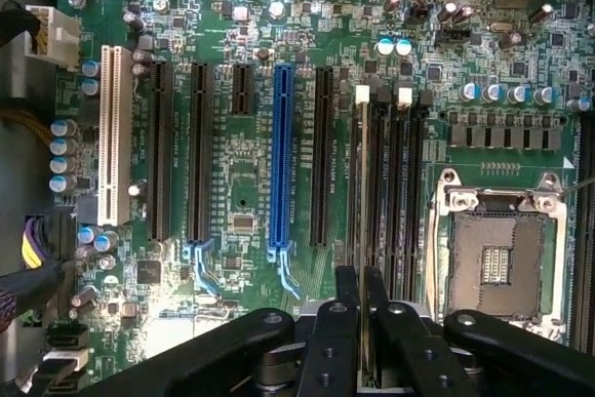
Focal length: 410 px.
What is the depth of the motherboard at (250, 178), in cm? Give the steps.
Physical size ~ 26.9 cm
Endpoints: (51, 181), (575, 175)
Size in the image = sqrt((575 - 51)**2 + (181 - 175)**2) = 524 px
Depth = focal length * physical size / size in the image = 410 * 26.9 / 524 = 21.0 cm
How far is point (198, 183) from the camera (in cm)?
20.2
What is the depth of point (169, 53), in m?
0.204
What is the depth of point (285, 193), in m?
0.201
